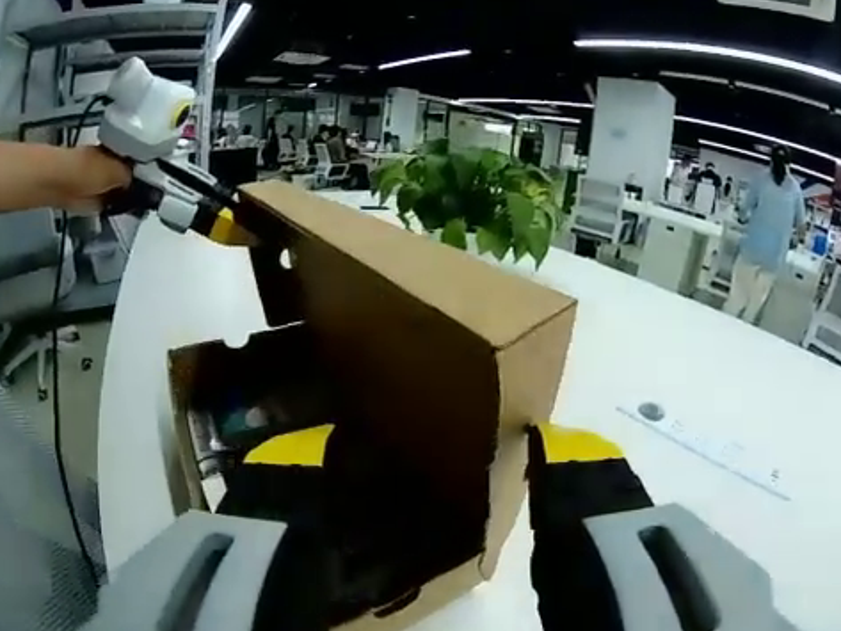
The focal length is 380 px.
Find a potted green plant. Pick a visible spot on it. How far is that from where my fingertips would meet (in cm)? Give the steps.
Where the fingertips would meet: at (463, 418), depth: about 12.8 cm
Potted green plant: at (484, 192), depth: about 63.9 cm
Ahead = object depth - fingertip depth = 63.9 - 12.8 = 51.1 cm
Right of the fingertips: about 8.0 cm
Down from the fingertips: about -18.2 cm
Total distance = sqrt(ahead^2 + right^2 + down^2) = sqrt(51.1^2 + 8.0^2 + (-18.2)^2) = 54.8 cm
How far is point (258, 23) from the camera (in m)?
3.89
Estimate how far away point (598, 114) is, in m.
5.05
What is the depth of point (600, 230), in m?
3.08
